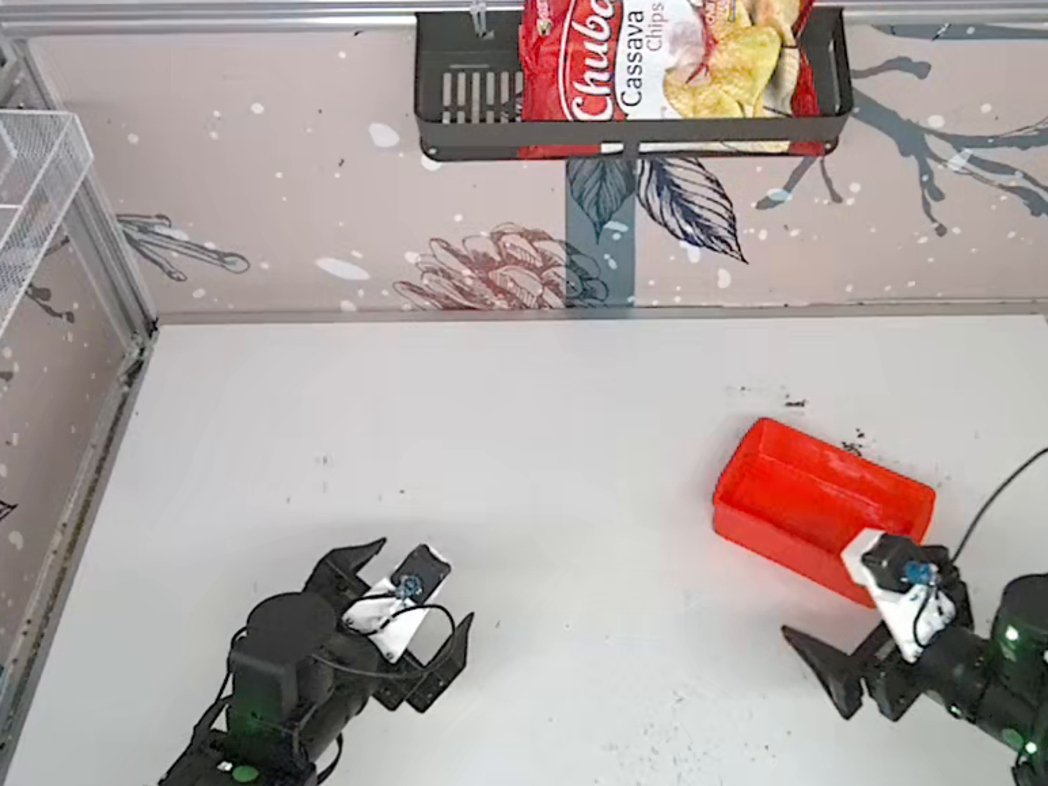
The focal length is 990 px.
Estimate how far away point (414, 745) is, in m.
0.908
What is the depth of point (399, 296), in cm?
126.1
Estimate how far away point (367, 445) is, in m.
1.087
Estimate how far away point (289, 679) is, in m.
0.632
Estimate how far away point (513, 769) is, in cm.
88.9
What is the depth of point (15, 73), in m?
0.968
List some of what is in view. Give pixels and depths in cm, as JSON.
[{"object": "red cassava chips bag", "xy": [604, 38], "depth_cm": 89.2}]
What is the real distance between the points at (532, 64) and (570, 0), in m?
0.065
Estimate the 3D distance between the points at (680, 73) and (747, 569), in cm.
48.8
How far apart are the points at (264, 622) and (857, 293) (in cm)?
89.1
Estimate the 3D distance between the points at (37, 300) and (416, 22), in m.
0.519
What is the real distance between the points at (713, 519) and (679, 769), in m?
0.257
